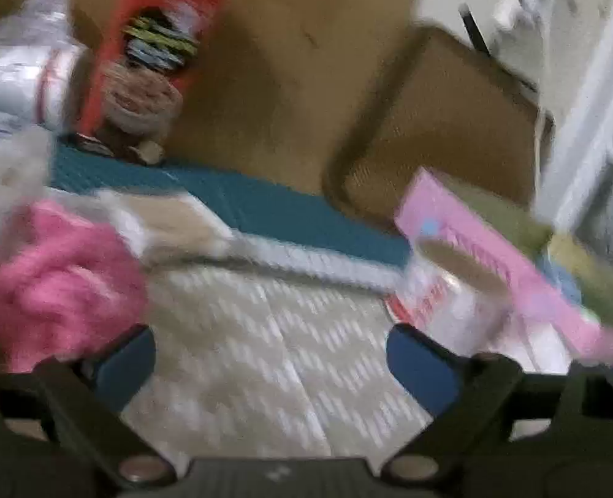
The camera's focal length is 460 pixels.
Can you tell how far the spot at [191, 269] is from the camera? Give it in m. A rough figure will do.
The camera sees the spot at [191, 269] at a depth of 0.26 m.

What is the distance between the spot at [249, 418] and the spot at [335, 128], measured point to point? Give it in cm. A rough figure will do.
As the crow flies, the spot at [249, 418] to the spot at [335, 128] is 44 cm.

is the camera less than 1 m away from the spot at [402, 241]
yes

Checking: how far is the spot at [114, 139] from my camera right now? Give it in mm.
Looking through the camera, the spot at [114, 139] is about 363 mm away.

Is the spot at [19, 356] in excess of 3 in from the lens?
yes

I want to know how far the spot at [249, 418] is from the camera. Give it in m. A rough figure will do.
The spot at [249, 418] is at a depth of 0.18 m.

